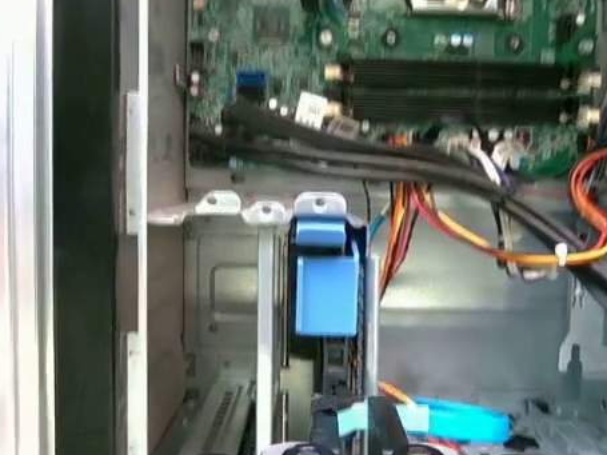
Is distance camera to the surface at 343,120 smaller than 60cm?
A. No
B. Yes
B
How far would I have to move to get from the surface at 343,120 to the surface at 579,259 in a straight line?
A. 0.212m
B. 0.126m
B
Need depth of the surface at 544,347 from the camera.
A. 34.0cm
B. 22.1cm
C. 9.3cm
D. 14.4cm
A
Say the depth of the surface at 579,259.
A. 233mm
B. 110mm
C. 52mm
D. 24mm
A
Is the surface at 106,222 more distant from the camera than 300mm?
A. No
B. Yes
A
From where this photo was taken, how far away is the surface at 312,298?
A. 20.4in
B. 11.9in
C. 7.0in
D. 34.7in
C
